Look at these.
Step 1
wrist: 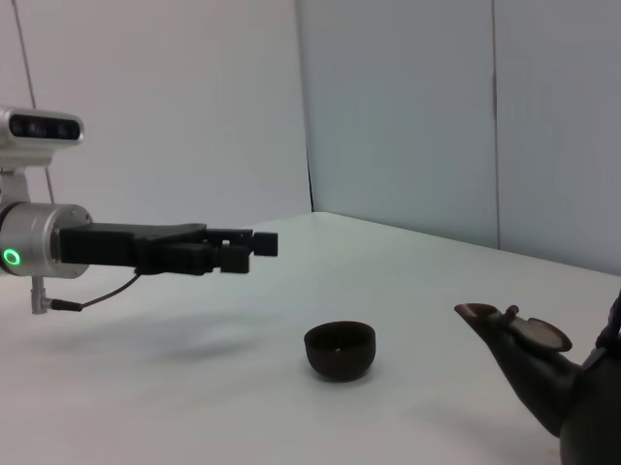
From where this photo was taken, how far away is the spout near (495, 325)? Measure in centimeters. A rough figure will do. 26 cm
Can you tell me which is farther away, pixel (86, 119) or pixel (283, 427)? Pixel (86, 119)
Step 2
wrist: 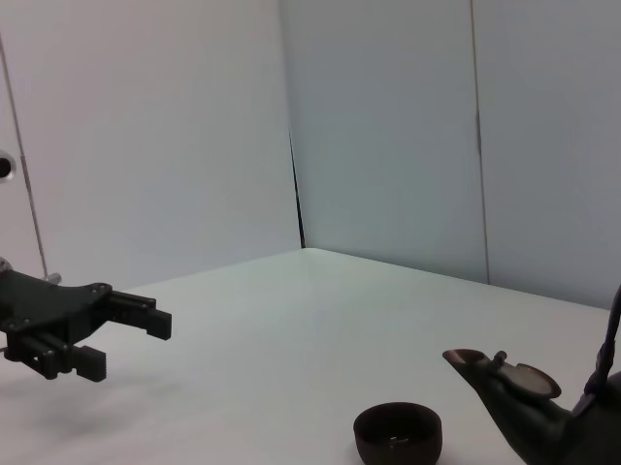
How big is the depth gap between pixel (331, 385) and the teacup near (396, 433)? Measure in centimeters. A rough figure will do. 10 cm
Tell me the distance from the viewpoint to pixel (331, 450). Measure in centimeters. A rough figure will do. 38 cm
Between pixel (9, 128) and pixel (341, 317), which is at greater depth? Pixel (9, 128)
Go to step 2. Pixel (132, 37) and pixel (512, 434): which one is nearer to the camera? Pixel (512, 434)
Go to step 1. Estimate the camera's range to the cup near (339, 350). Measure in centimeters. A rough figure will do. 40 cm
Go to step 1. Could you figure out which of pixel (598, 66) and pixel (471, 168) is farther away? Pixel (471, 168)
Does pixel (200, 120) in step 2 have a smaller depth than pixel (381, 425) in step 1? No
